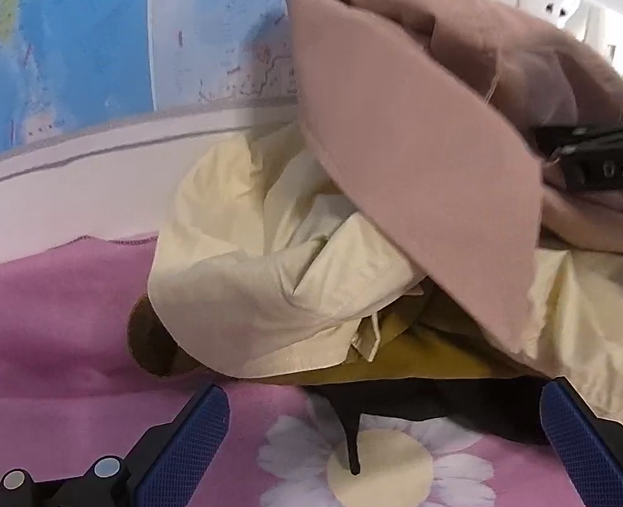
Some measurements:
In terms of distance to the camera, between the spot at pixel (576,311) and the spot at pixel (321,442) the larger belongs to the spot at pixel (321,442).
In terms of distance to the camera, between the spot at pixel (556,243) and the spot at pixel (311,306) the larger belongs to the spot at pixel (556,243).
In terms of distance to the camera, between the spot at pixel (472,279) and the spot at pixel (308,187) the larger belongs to the spot at pixel (308,187).
